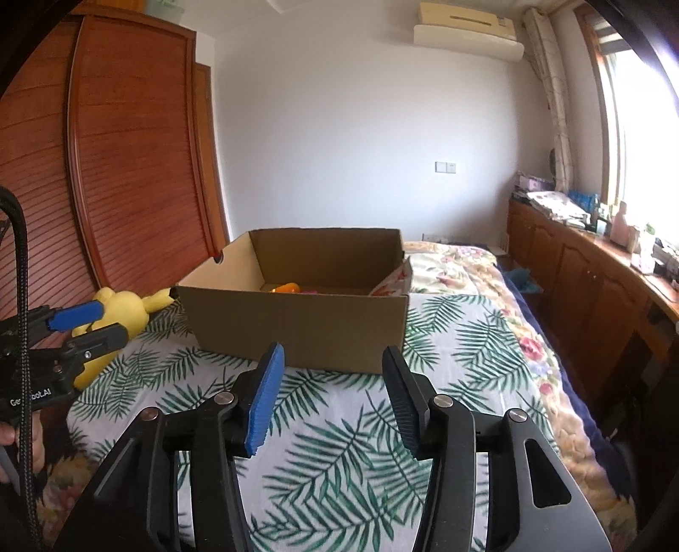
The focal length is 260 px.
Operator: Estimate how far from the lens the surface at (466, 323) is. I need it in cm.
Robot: 39.1 centimeters
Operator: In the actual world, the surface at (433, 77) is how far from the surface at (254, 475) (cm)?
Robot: 228.7 centimeters
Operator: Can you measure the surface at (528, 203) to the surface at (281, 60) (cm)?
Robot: 220.2 centimeters
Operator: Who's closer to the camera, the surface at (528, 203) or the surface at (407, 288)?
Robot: the surface at (407, 288)
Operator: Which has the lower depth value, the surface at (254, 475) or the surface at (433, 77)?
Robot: the surface at (254, 475)
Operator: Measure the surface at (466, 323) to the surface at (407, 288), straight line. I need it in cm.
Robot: 20.6 centimeters
